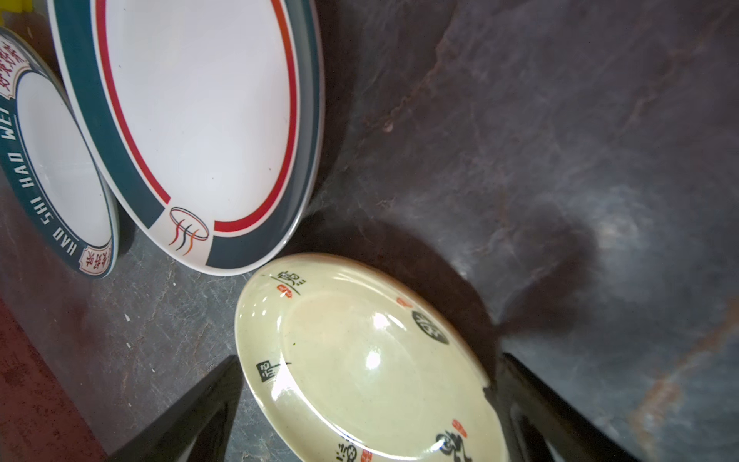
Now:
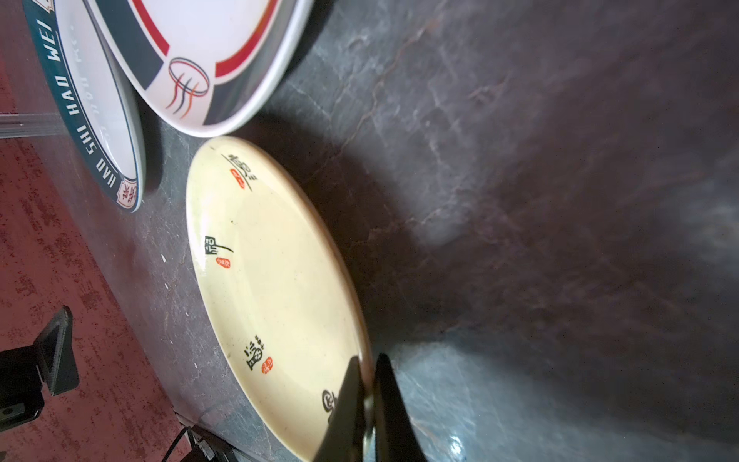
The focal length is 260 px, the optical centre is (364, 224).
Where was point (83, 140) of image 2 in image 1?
[38, 211]
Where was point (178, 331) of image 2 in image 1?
[140, 390]
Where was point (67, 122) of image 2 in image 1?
[18, 193]
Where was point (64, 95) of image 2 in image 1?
[16, 169]
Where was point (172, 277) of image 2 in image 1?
[137, 335]
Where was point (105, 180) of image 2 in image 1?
[63, 248]
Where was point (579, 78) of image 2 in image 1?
[424, 203]
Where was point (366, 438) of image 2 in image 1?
moved
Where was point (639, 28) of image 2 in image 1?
[442, 184]
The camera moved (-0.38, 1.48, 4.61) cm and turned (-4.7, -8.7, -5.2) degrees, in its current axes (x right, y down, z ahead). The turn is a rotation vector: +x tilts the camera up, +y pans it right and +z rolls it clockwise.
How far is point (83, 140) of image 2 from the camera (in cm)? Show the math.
In image 1: (38, 211)
Lens distortion: small
Corrected for the turn = (38, 211) rotated by (4.7, 8.7, 5.2) degrees = (124, 169)
Shift in x = 124 - 83 = 41 px
Pixels from centre = 124 - 364 = -240 px
Depth = (focal length * move right - pixels from centre * move ahead) / shift = (260 * (-0.38) - (-240) * 4.61) / 41 = (-98.8 - (-1106.4)) / 41 = 1007.6 / 41 = 24.6 cm
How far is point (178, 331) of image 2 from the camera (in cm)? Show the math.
In image 1: (140, 390)
Lens distortion: small, but non-square pixels can throw off triangulation
Depth ~ 33.9 cm
